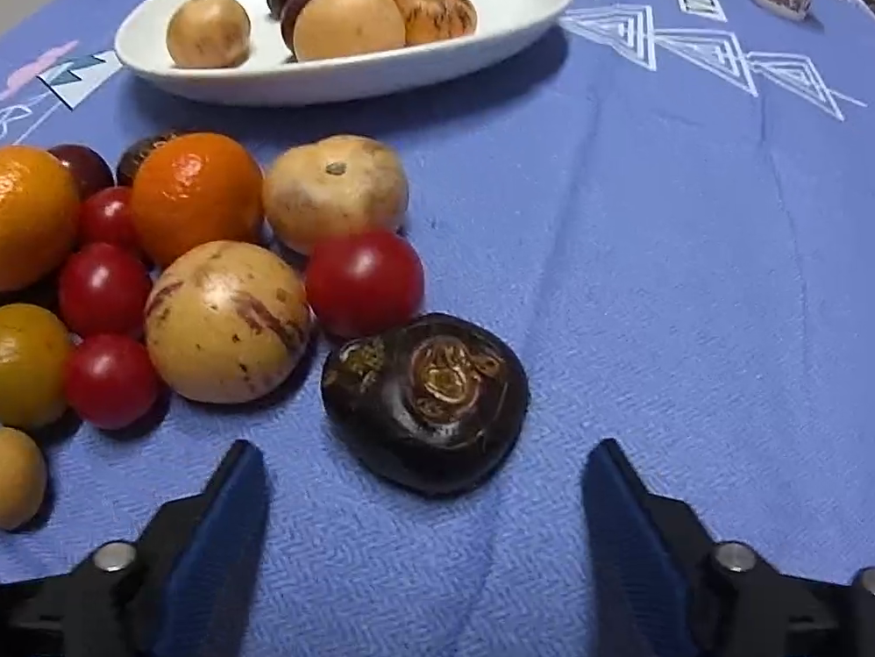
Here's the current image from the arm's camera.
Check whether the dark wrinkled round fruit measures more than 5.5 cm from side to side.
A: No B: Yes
A
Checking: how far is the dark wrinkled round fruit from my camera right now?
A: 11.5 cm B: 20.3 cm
A
